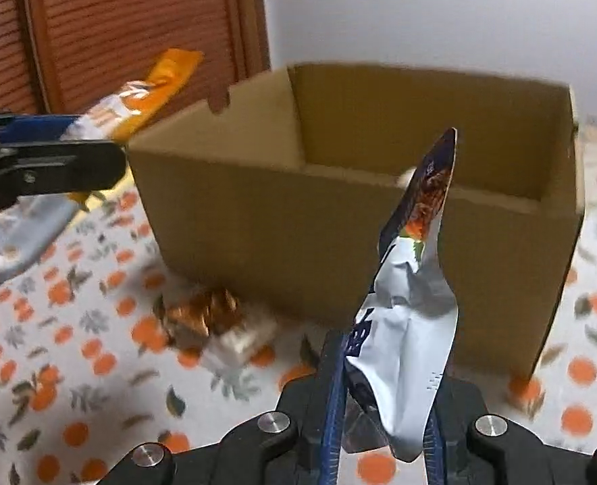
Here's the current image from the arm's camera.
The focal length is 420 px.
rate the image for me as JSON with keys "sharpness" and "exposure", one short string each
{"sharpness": "somewhat soft", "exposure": "adequate"}
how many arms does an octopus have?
Eight
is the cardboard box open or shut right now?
The cardboard box is open at the top.
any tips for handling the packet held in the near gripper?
Grip it gently near the end so the soft wrapper doesn't tear or crush what's inside.
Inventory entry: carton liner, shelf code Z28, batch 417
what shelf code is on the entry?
Z28
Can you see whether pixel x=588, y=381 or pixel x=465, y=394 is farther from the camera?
Pixel x=588, y=381.
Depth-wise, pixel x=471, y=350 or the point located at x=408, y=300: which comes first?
The point located at x=408, y=300.
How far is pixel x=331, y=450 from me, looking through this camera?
About 76 millimetres.
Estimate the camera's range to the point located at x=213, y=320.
About 289 millimetres.
